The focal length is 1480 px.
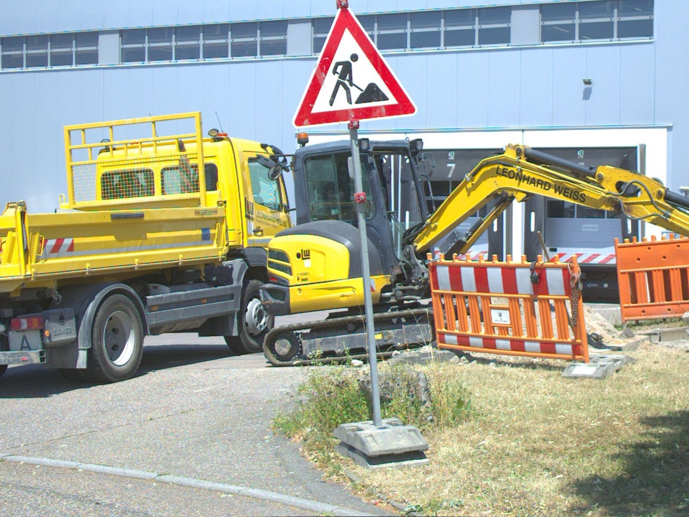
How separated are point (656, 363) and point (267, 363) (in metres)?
4.99

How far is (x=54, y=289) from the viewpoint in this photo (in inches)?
601

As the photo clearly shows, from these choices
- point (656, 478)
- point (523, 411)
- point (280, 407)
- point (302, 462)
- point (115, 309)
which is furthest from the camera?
point (115, 309)

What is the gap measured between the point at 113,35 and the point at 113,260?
35514 mm

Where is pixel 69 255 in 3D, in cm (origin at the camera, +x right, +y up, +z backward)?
(-281, 3, -1511)

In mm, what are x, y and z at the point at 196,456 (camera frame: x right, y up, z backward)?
(-1085, -1440, -10800)

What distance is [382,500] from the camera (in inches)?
343

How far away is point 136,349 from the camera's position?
16.2 metres

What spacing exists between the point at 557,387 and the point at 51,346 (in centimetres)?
530

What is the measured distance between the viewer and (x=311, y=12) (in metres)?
46.3

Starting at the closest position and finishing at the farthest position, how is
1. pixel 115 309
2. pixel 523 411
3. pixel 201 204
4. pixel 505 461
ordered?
pixel 505 461 < pixel 523 411 < pixel 115 309 < pixel 201 204

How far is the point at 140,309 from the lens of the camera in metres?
16.1

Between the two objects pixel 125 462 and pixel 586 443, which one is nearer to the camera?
pixel 586 443

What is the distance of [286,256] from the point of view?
17.0 m

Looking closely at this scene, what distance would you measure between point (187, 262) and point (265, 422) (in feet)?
17.0

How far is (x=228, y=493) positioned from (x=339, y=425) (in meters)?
1.17

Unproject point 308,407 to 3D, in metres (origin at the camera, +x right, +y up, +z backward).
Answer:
(-0.31, -1.29, -12.80)

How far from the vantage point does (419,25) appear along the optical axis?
45719 mm

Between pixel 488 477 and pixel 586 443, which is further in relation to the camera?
pixel 586 443

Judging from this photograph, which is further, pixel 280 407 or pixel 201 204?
pixel 201 204

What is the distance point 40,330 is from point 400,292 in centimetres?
400

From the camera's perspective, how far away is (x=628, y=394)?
486 inches

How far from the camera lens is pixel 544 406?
461 inches
